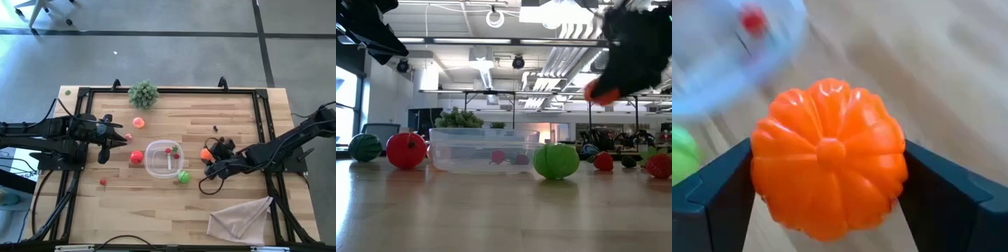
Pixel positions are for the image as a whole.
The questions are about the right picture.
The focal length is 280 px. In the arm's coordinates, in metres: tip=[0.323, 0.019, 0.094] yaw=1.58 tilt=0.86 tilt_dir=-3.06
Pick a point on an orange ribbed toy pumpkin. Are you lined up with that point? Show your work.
Orange ribbed toy pumpkin: pixel (827, 160)
Going straight down, the gripper lands at: (827, 150)
Gap right in the picture ≈ 0.000 m
Gap up in the picture ≈ -0.012 m
Picture right, in the arm's axes = (cos(yaw), sin(yaw)) = (cos(1.58), sin(1.58)) = (-0.009, 1.000)
Picture up, in the arm's axes = (-sin(yaw), cos(yaw)) = (-1.000, -0.009)
Move = gap right × picture right + gap up × picture up = 0.000 × (-0.009, 1.000) + (-0.012) × (-1.000, -0.009) = (0.012, 0.000) m
Goal = tip + move = (0.323, 0.019) + (0.012, 0.000) = (0.335, 0.019) m
Length of the move = √(0.012² + 0.000²) = 0.012 m
Lined up (within 0.02 m)? 0.012 < 0.02, so yes
